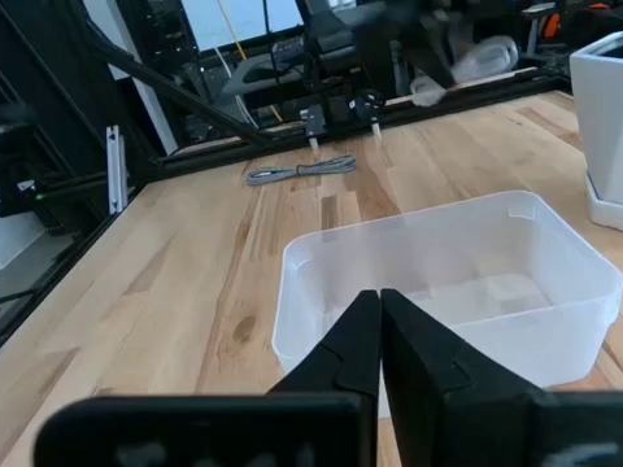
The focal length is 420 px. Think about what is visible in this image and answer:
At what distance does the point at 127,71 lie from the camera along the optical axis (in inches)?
27.25

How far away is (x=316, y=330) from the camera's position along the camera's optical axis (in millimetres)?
334

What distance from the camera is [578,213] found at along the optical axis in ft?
1.231

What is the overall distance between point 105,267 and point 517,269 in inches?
18.05

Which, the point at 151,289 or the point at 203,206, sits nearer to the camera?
the point at 151,289

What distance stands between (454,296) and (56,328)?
15.13 inches

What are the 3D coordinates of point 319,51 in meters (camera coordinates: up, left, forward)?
(0.273, -0.014, 0.631)

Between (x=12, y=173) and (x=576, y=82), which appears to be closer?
(x=576, y=82)

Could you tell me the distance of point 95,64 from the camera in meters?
0.685

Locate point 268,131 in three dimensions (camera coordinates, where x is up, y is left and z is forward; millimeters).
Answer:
(196, 82, 820)

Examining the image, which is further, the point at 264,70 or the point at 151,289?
the point at 264,70

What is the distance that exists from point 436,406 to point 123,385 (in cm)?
33.5

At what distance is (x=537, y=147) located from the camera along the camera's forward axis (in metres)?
0.517

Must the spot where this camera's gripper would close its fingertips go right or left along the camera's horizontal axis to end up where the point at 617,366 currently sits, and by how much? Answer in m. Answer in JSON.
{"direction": "right", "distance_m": 0.164}

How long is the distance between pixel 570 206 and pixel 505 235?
11.7cm

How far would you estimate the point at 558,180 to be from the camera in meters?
0.433

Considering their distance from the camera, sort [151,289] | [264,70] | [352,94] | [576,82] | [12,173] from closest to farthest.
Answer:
[576,82] < [151,289] < [352,94] < [12,173] < [264,70]

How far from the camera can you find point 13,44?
256.6 centimetres

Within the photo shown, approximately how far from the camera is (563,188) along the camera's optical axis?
16.46 inches

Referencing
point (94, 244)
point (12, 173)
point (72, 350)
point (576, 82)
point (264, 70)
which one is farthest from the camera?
point (264, 70)

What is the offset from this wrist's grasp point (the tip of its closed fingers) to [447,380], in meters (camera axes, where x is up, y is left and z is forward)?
(-0.003, -0.001, -0.048)

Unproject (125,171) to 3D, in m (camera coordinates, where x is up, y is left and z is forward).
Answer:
(0.104, 0.311, 0.731)

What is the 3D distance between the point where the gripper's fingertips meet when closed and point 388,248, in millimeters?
235

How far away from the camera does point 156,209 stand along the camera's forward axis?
25.90 inches

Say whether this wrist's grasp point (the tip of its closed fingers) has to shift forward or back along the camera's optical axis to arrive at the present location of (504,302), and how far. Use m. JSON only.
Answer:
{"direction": "forward", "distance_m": 0.199}

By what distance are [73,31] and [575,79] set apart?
2.260ft

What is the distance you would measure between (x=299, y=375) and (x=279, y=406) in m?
0.029
